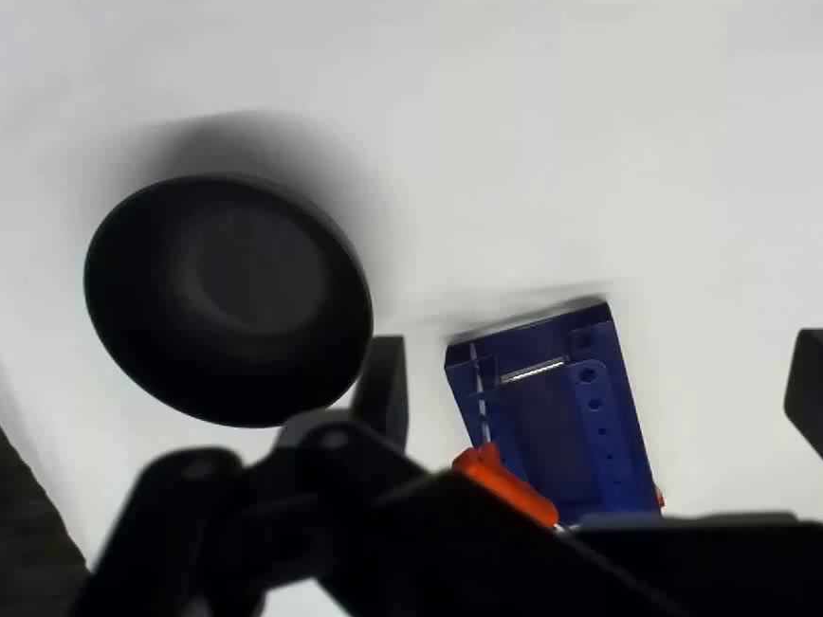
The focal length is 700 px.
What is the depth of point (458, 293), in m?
0.531
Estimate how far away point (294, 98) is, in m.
0.475
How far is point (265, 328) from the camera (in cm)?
53.5
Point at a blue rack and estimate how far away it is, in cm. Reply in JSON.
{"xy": [539, 386], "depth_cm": 52.1}
